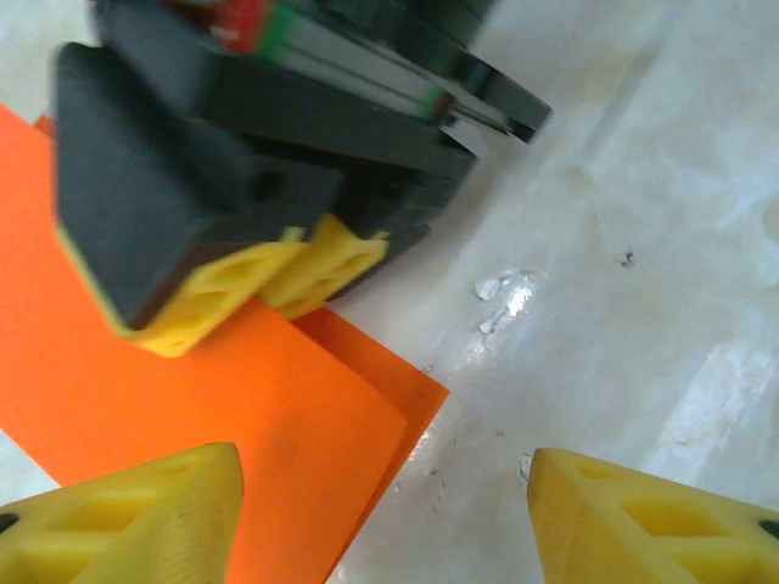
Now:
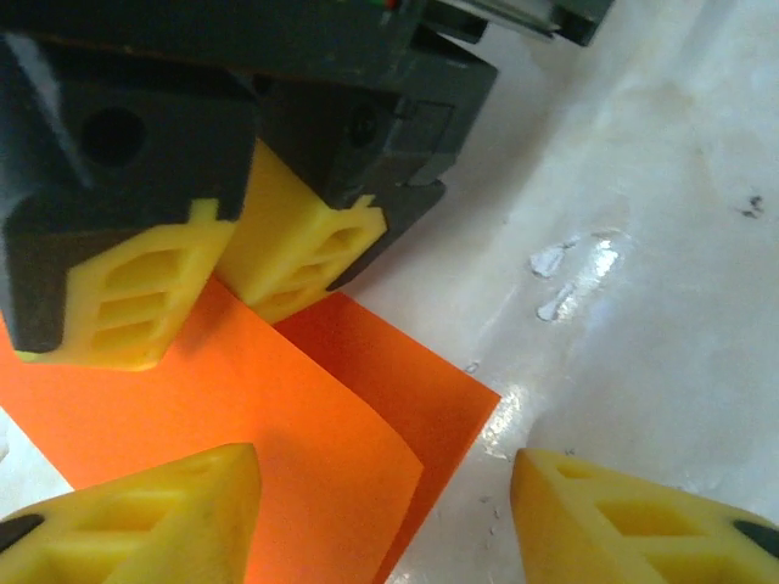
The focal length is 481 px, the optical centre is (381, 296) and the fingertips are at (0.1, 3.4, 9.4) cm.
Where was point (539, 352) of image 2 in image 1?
[480, 357]
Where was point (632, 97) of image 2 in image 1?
[551, 175]
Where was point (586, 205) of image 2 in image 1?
[517, 249]
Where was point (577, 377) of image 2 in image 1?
[506, 377]
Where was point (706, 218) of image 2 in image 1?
[597, 264]
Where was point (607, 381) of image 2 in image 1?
[527, 380]
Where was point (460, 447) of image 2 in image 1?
[417, 430]
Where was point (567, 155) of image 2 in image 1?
[506, 211]
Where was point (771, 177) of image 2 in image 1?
[640, 239]
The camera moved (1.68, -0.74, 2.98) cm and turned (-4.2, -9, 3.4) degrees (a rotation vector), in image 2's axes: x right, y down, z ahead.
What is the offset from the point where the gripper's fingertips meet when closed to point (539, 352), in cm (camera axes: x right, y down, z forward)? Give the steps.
In image 1: (480, 357)
Lens distortion: small
Without the rotation = (480, 357) rotated by (4.2, 9, -3.4) degrees = (564, 315)
Disparity in y = 315 − 352 = -37 px
Pixels from centre = 315 − 296 = 19 px
Depth = (focal length × move down − pixels from centre × move ahead) / disparity = (481 × (-0.74) − 19 × 2.98) / (-37) = (-355.94 − 56.62) / (-37) = -412.56 / (-37) = 11.2 cm
Right of the camera = (x − centre x) × depth / focal length = (539 − 381) × 11.2 / 481 = 3.7 cm
Down from the camera = (y − centre y) × depth / focal length = (352 − 296) × 11.2 / 481 = 1.3 cm
Offset = (right, down, depth) − fingertips = (3.7, 1.3, 11.2) − (0.1, 3.4, 9.4) = (3.6, -2.1, 1.8) cm
Would closing now pinch that exact spot? no
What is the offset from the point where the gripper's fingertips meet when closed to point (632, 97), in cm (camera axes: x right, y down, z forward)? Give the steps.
In image 1: (551, 175)
Lens distortion: small
Without the rotation = (551, 175) rotated by (4.2, 9, -3.4) degrees = (637, 113)
Disparity in y = 113 − 97 = 16 px
Pixels from centre = 113 − 296 = -183 px
Depth = (focal length × move down − pixels from centre × move ahead) / disparity = (481 × (-0.74) − (-183) × 2.98) / 16 = (-355.94 − (-545.34)) / 16 = 189.4 / 16 = 11.8 cm
Right of the camera = (x − centre x) × depth / focal length = (632 − 381) × 11.8 / 481 = 6.2 cm
Down from the camera = (y − centre y) × depth / focal length = (97 − 296) × 11.8 / 481 = -4.9 cm
Offset = (right, down, depth) − fingertips = (6.2, -4.9, 11.8) − (0.1, 3.4, 9.4) = (6.1, -8.3, 2.4) cm
Would closing now pinch that exact spot? no
